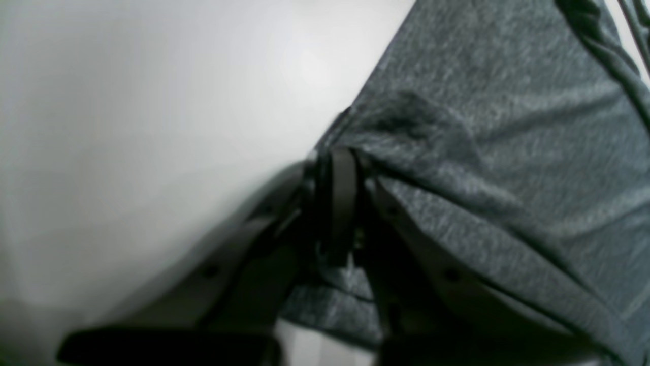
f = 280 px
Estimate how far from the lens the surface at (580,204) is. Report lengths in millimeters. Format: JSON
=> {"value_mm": 188}
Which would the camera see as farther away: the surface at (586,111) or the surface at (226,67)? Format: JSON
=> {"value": "surface at (586,111)"}
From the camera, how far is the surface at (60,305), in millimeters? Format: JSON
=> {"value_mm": 89}
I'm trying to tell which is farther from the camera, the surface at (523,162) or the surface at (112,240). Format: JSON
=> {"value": "surface at (523,162)"}
